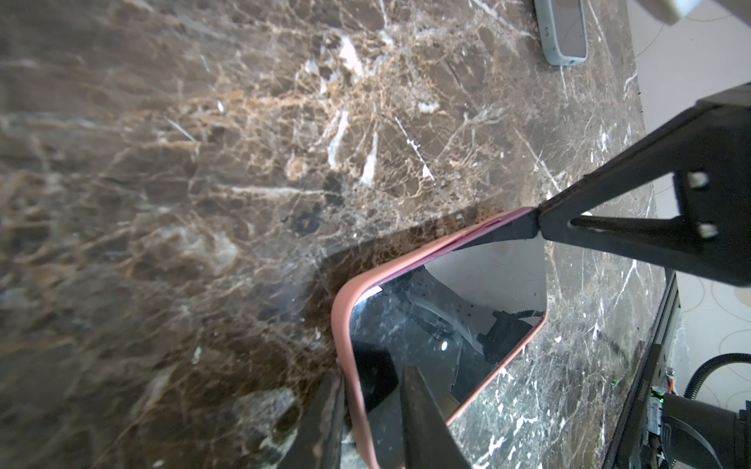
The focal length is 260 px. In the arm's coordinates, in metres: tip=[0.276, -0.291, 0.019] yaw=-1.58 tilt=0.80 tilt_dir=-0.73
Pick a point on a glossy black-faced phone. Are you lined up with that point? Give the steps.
Glossy black-faced phone: at (447, 317)
Where the gripper would land if it went straight down: (370, 387)
Gap right in the image ≈ 0.040 m
Gap up in the image ≈ 0.018 m
Image right, in the arm's axes = (cos(yaw), sin(yaw)) = (cos(-1.58), sin(-1.58)) = (-0.009, -1.000)
Image up, in the arm's axes = (-sin(yaw), cos(yaw)) = (1.000, -0.009)
Move = gap right × image right + gap up × image up = 0.040 × (-0.009, -1.000) + 0.018 × (1.000, -0.009) = (0.018, -0.040) m
Target = tip + move = (0.276, -0.291) + (0.018, -0.040) = (0.294, -0.331) m
Length of the move = √(0.018² + (-0.040)²) = 0.044 m
Lined up (within 0.02 m)? 0.044 ≥ 0.02, so no
